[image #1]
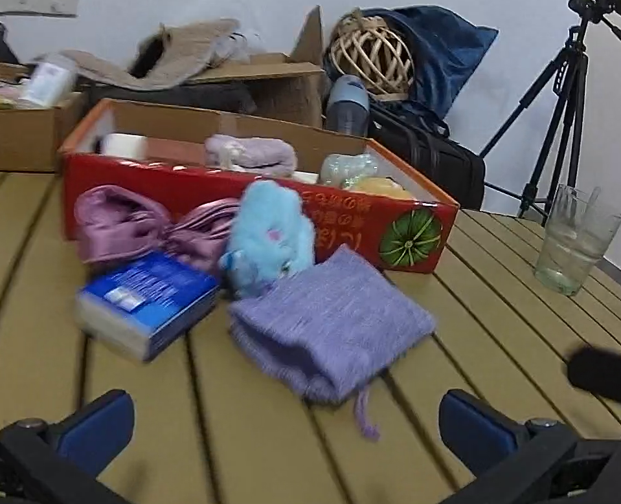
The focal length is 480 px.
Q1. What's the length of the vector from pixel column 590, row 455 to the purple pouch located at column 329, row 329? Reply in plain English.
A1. A string stretched from pixel column 590, row 455 to the purple pouch located at column 329, row 329 would measure 194 mm.

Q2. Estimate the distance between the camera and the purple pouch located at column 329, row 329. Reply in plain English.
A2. The range from the camera to the purple pouch located at column 329, row 329 is 267 mm.

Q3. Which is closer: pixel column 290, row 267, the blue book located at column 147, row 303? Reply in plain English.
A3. Measured from the camera, the closer of pixel column 290, row 267 and the blue book located at column 147, row 303 is the blue book located at column 147, row 303.

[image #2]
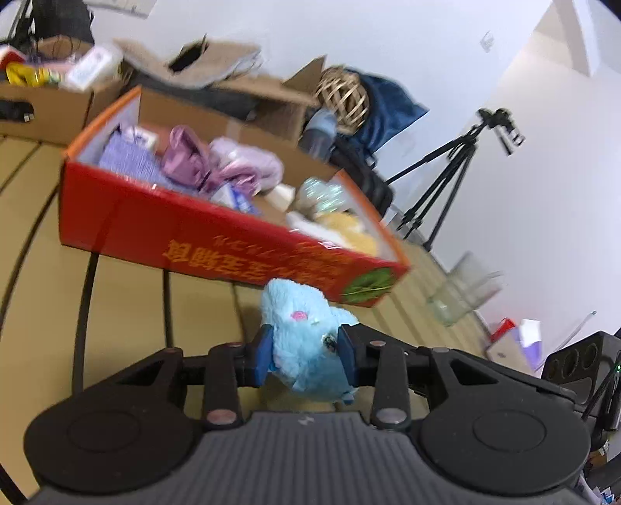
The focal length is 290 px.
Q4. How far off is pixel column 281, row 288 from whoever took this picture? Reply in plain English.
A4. The estimated depth of pixel column 281, row 288 from the camera is 173 mm.

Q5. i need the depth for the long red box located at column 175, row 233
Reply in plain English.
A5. The range from the camera to the long red box located at column 175, row 233 is 182 mm.

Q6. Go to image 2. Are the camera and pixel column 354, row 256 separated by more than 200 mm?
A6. yes

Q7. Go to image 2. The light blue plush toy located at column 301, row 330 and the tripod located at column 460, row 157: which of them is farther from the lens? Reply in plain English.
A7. Of the light blue plush toy located at column 301, row 330 and the tripod located at column 460, row 157, the more remote from the camera is the tripod.

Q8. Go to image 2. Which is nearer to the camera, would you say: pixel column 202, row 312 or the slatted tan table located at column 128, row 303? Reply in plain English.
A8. Out of pixel column 202, row 312 and the slatted tan table located at column 128, row 303, closest to the camera is the slatted tan table located at column 128, row 303.

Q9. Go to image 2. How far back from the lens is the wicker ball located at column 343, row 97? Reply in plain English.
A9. The wicker ball located at column 343, row 97 appears at a camera distance of 760 mm.

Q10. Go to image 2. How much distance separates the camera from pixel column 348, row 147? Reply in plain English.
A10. The estimated depth of pixel column 348, row 147 from the camera is 633 mm.

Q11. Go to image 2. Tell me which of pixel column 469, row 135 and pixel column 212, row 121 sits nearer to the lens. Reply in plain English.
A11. Comparing pixel column 469, row 135 and pixel column 212, row 121, the smaller distance from the camera belongs to pixel column 212, row 121.

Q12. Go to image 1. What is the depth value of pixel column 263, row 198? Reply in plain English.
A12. Looking through the camera, pixel column 263, row 198 is about 306 mm away.

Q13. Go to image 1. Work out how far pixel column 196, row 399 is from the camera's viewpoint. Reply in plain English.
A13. From where the picture was taken, pixel column 196, row 399 is about 234 mm away.

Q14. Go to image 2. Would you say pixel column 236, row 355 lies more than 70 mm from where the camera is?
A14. yes

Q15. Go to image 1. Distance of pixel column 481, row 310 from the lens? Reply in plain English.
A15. In camera coordinates, pixel column 481, row 310 has a depth of 403 mm.

